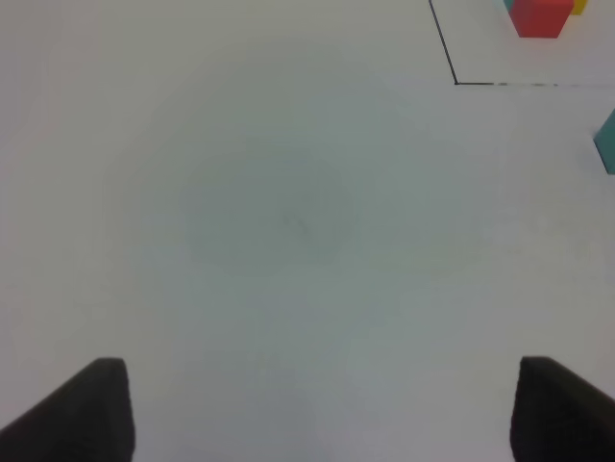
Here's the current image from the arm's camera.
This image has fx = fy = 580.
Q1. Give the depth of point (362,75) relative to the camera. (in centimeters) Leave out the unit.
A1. 44.9

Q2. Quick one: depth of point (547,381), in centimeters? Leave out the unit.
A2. 10.7

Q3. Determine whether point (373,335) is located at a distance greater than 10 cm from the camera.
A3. yes

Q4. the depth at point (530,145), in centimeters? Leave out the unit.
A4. 41.8

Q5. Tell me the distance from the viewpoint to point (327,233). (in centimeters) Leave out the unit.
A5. 36.5

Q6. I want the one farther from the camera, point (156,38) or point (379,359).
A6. point (156,38)

